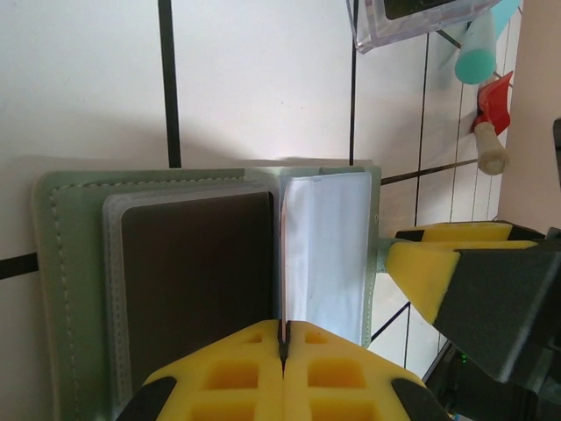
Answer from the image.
quick q: the dark card near (x=197, y=281) under 6.5 inches from the cam?
yes
Is the spot at pixel (x=443, y=54) more remote from the camera than the thin red credit card near (x=283, y=263)?
yes
Okay, the spot at pixel (x=242, y=203) versus the spot at pixel (x=40, y=298): which one's closer to the camera? Use a full sentence.
In this photo, of the spot at pixel (x=242, y=203) and the spot at pixel (x=40, y=298), the one closer to the camera is the spot at pixel (x=40, y=298).
The dark card near (x=197, y=281) from the thin red credit card near (x=283, y=263), distance? Use a full sentence.
From the dark card near (x=197, y=281) to the thin red credit card near (x=283, y=263) it is 1.5 inches.
